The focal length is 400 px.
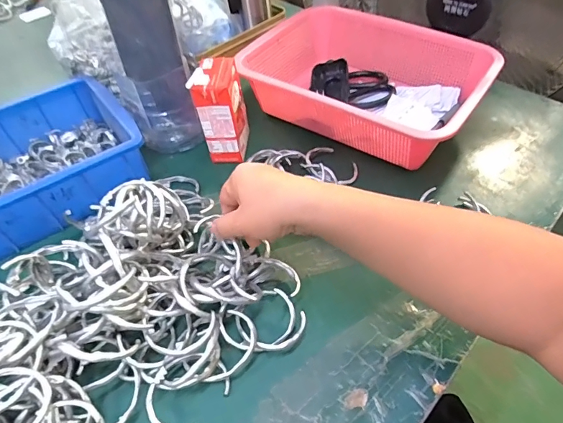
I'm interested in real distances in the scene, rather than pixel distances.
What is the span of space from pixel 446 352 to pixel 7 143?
1.841ft

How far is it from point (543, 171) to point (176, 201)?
426 mm

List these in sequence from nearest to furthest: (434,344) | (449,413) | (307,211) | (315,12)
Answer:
(307,211) → (434,344) → (449,413) → (315,12)

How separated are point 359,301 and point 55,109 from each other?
0.457 meters

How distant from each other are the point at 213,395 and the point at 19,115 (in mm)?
428

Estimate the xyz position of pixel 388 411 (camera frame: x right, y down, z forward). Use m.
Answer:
(0.085, 0.159, 0.311)

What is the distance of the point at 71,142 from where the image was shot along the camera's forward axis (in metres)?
0.538

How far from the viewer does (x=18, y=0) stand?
2.843ft

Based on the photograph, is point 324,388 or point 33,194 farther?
point 33,194

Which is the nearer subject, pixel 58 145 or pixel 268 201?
pixel 268 201

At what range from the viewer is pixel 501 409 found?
34.78 inches

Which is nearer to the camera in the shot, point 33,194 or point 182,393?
point 182,393

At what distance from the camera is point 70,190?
445 millimetres

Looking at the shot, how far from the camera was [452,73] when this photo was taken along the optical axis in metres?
0.545

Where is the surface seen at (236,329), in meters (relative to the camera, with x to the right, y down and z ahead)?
(-0.040, 0.106, 0.363)

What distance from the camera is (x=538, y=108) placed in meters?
0.544

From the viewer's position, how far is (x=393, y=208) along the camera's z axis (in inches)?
11.75

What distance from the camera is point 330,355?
345mm

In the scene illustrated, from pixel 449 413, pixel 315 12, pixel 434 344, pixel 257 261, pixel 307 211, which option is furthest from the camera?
pixel 315 12

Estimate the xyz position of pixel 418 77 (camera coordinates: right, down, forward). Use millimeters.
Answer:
(201, -196, 583)

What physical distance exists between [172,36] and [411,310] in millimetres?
405

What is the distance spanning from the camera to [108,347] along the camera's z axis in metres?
0.355

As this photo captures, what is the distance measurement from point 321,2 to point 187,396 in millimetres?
571
